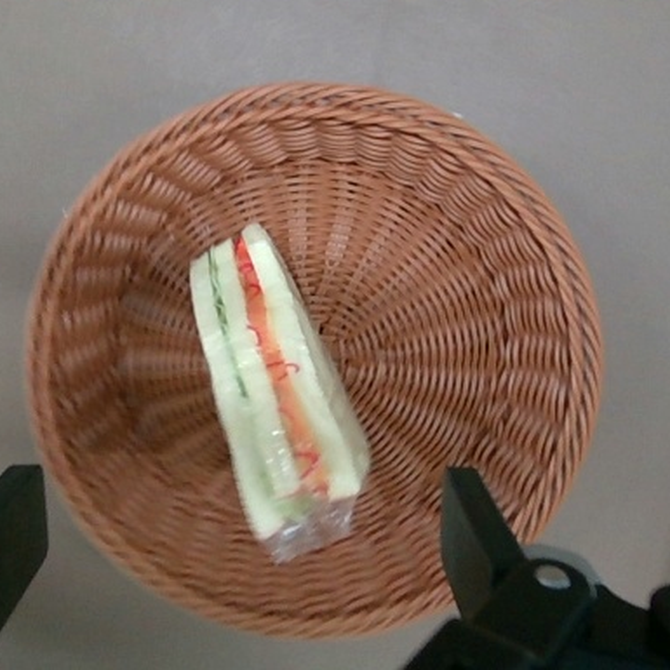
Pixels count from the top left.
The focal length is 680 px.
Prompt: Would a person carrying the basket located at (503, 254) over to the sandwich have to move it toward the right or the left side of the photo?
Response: left

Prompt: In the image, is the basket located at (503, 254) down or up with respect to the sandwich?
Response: up

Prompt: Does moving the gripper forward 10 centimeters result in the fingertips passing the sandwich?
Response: no

